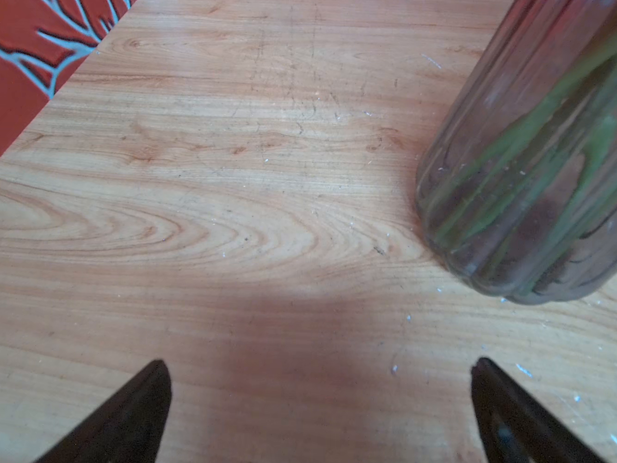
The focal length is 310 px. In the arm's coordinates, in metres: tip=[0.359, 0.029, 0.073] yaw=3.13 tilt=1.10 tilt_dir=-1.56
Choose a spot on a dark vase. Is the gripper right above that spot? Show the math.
Dark vase: at (564, 146)
Where the gripper would land: (321, 399)
Gap right in the image ≈ 0.082 m
Gap up in the image ≈ 0.058 m
Image right, in the arm's axes = (cos(yaw), sin(yaw)) = (cos(3.13), sin(3.13)) = (-1.000, 0.012)
Image up, in the arm's axes = (-sin(yaw), cos(yaw)) = (-0.012, -1.000)
Move = gap right · image right + gap up · image up = 0.082 · (-1.000, 0.012) + 0.058 · (-0.012, -1.000) = (-0.083, -0.057) m
New position = tip + move = (0.359, 0.029) + (-0.083, -0.057) = (0.276, -0.028) m
Distance to move = √((-0.083)² + (-0.057)²) = 0.101 m
Lined up (within 0.02 m)? 0.101 ≥ 0.02, so no
